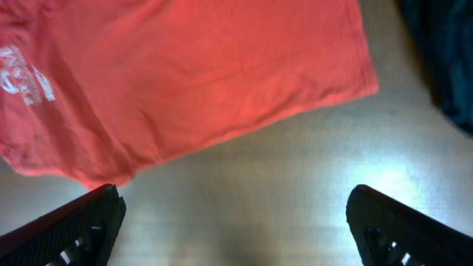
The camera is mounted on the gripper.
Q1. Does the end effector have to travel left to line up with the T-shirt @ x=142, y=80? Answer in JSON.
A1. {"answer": true}

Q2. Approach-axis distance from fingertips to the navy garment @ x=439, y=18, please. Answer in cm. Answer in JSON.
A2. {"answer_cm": 21.4}

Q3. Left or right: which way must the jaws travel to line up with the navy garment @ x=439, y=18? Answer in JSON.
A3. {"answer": "right"}

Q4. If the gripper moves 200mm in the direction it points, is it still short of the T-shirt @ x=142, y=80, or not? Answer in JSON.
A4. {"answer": true}

